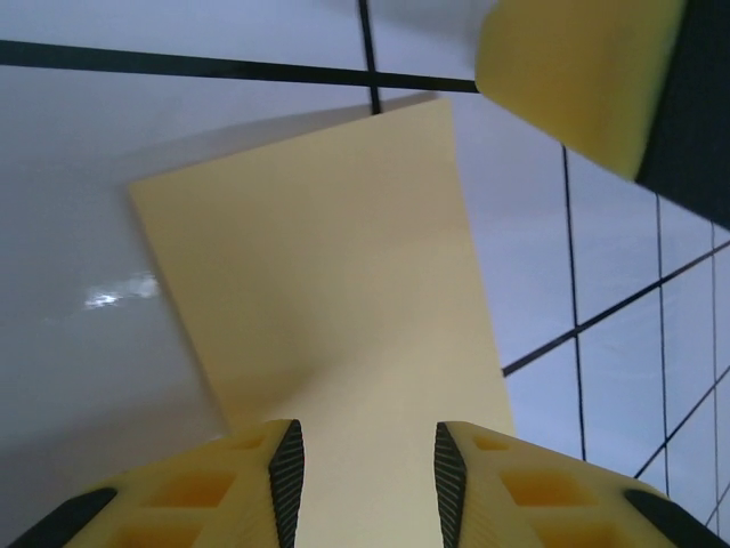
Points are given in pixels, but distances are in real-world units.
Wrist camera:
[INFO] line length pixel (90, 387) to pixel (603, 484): 0.088 m
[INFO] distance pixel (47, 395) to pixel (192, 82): 0.066 m
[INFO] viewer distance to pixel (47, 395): 0.079 m
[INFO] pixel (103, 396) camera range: 0.085 m
